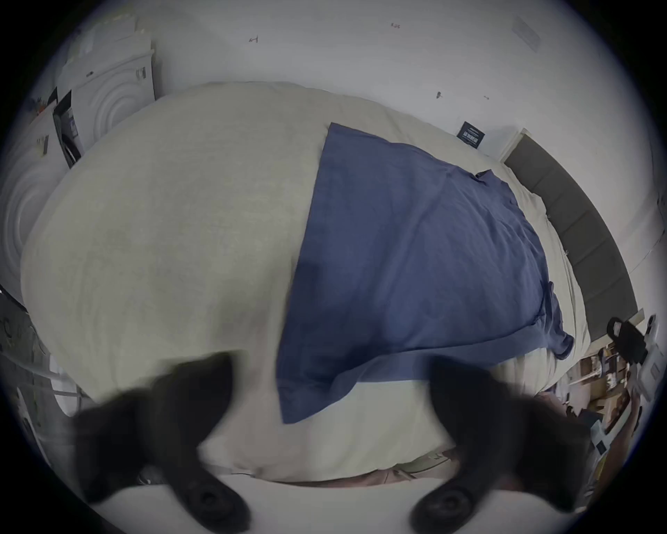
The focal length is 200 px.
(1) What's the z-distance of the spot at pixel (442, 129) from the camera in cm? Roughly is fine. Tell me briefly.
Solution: The z-distance from the camera to the spot at pixel (442, 129) is 83 cm.
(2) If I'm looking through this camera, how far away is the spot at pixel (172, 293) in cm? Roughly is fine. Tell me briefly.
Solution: The spot at pixel (172, 293) appears at a camera distance of 14 cm.
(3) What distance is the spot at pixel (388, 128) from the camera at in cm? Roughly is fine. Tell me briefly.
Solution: The depth of the spot at pixel (388, 128) is 46 cm.
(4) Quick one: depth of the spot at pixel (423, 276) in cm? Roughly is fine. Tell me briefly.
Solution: The distance between the lens and the spot at pixel (423, 276) is 21 cm.
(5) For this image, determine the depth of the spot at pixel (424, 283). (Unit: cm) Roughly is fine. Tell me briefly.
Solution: The spot at pixel (424, 283) is at a depth of 21 cm.
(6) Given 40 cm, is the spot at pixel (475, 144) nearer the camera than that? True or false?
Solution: False
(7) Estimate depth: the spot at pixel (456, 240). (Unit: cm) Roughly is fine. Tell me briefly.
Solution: The distance between the lens and the spot at pixel (456, 240) is 27 cm.
